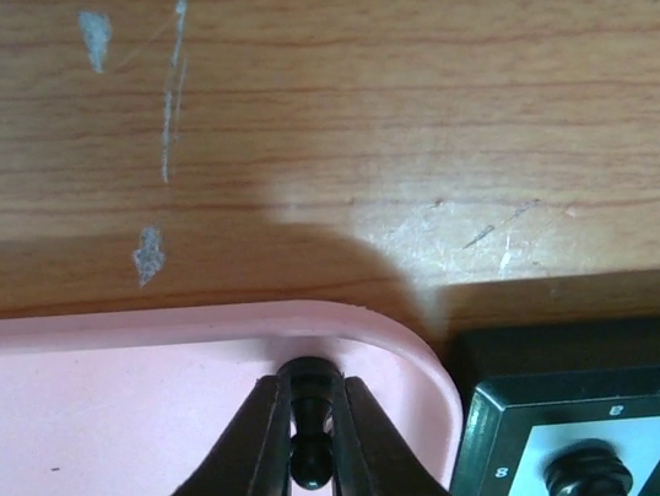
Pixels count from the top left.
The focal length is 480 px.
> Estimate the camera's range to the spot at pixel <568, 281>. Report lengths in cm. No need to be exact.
around 10 cm
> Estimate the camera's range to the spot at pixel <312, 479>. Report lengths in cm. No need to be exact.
around 9 cm
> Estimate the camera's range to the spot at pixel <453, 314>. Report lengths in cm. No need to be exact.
around 10 cm
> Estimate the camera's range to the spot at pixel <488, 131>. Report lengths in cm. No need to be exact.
around 8 cm
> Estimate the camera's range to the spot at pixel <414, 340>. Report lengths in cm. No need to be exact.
around 9 cm
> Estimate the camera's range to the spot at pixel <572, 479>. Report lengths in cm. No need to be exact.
around 11 cm
